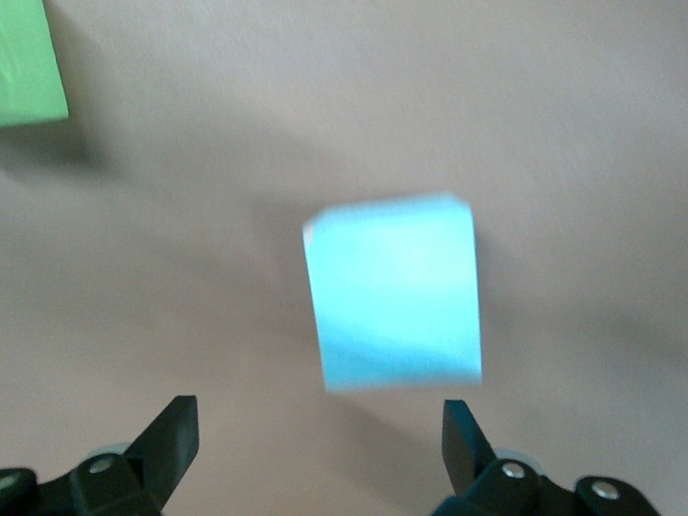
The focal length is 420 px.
Query: how far do I still have to push forward to be even with the green block @ 32,94
(Unit: cm)
Result: 4.0
Query: Report the horizontal and vertical correction that brings the gripper in line with the light blue block @ 392,274. (Unit: cm)
Result: 2.6 right; 6.0 up
Query: For alignment with the green block @ 32,94, what lateral step should the arm take (cm)?
Result: 13.6 left
